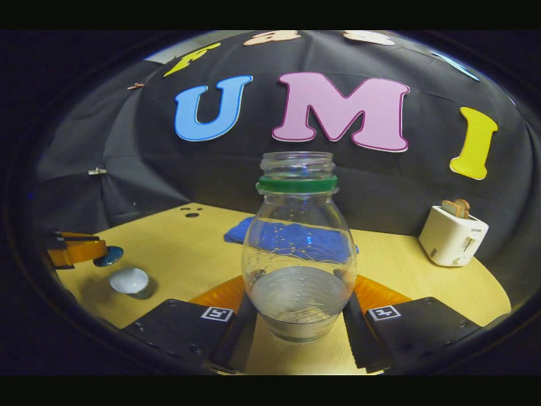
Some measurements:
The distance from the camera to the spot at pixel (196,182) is 730 mm.
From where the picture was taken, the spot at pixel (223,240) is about 481 mm away.
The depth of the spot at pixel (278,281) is 82 mm.
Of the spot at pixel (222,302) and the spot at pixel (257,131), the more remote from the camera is the spot at pixel (257,131).
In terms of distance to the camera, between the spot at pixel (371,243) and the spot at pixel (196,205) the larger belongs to the spot at pixel (196,205).
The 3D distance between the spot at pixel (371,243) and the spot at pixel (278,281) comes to 504 mm.
